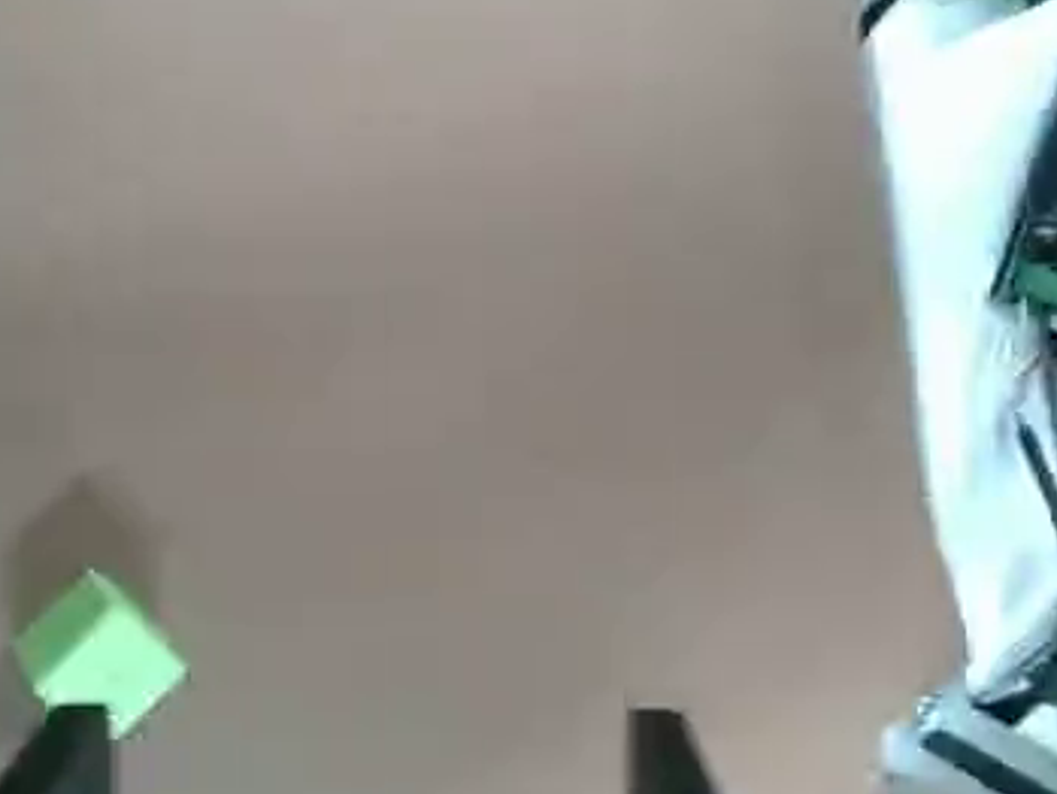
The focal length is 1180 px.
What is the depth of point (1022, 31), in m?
0.322
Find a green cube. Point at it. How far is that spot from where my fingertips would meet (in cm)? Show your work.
Where the fingertips would meet: pixel (376, 749), depth: about 15.6 cm
Green cube: pixel (101, 650), depth: about 19.5 cm
Forward = object depth - fingertip depth = 19.5 - 15.6 = 3.9 cm
Right of the fingertips: about -4.8 cm
Down from the fingertips: about -0.4 cm
Distance = sqrt(forward^2 + right^2 + down^2) = sqrt(3.9^2 + (-4.8)^2 + (-0.4)^2) = 6.2 cm
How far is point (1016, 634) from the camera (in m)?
0.392
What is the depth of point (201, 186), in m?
0.213
